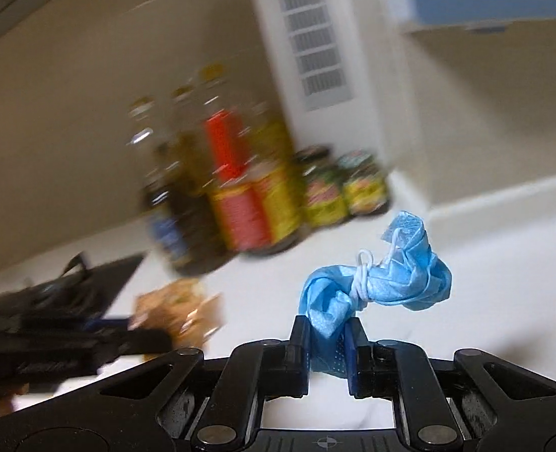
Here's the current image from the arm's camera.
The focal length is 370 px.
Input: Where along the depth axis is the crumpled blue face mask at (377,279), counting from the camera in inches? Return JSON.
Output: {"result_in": 5.2}
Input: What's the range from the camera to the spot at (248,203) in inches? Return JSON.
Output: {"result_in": 21.1}
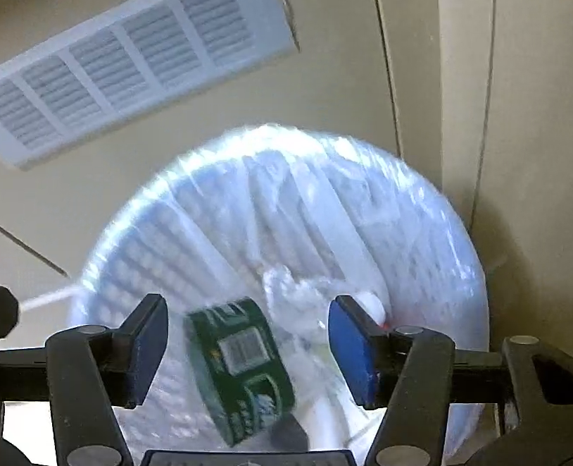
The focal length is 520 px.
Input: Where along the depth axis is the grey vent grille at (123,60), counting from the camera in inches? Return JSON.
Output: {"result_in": 12.0}
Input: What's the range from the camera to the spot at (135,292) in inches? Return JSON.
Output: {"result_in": 13.8}
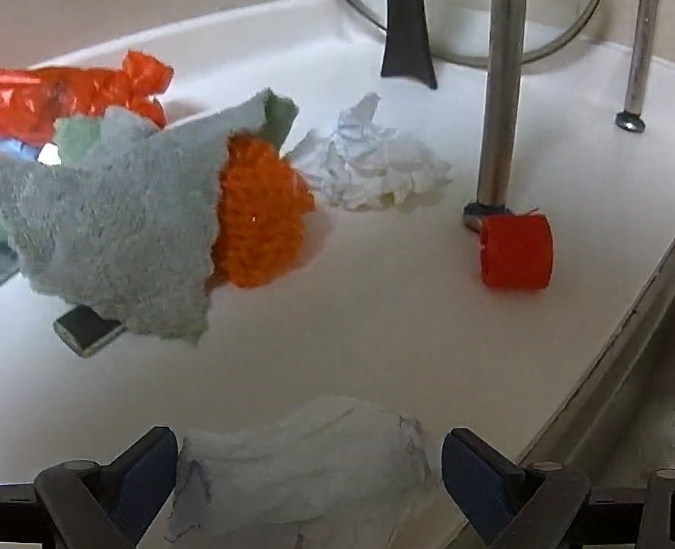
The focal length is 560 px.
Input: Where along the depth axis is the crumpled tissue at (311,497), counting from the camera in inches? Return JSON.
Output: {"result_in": 5.4}
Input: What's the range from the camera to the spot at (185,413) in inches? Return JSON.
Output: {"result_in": 7.7}
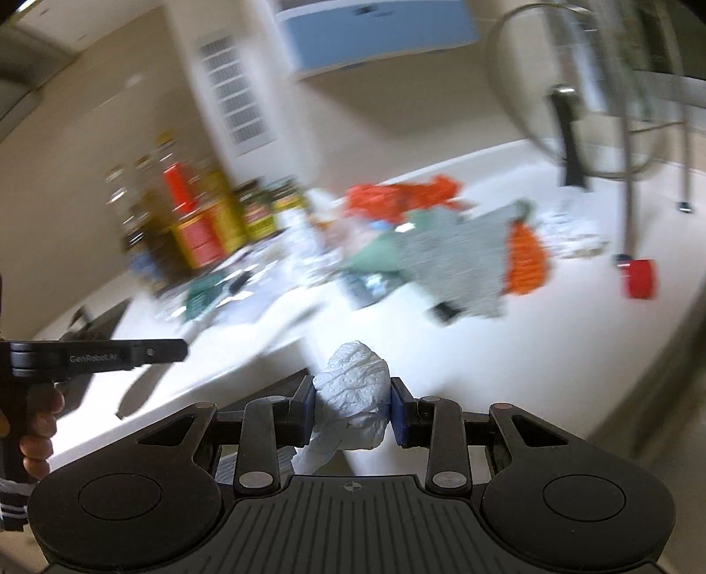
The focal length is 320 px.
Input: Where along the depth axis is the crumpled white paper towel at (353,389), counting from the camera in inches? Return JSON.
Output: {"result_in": 4.9}
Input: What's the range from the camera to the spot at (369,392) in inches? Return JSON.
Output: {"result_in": 4.8}
